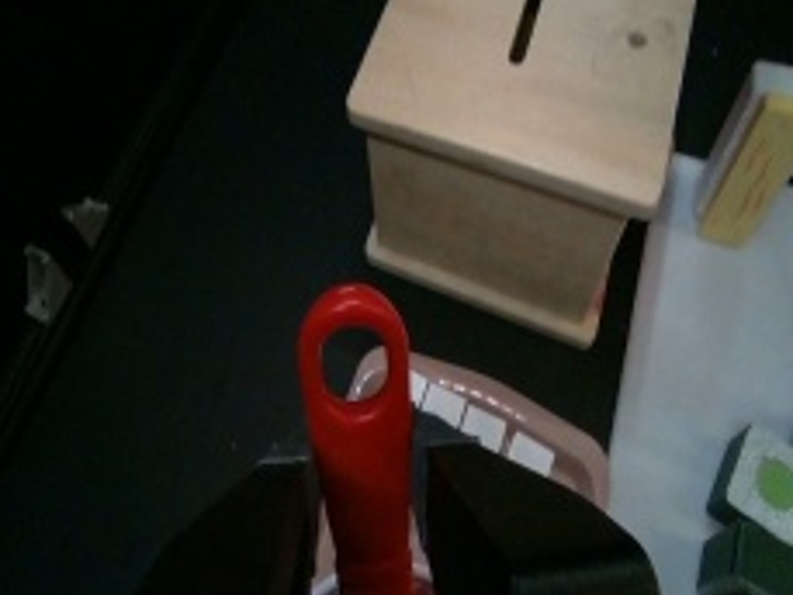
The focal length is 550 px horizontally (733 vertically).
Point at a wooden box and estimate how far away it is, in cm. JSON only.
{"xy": [514, 95], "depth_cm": 24.9}
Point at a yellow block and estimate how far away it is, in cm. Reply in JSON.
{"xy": [760, 167], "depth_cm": 28.2}
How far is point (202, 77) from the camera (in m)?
0.415
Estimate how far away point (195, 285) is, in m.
0.357
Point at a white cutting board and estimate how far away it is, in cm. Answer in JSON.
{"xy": [711, 337], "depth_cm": 30.2}
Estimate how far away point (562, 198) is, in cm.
24.5
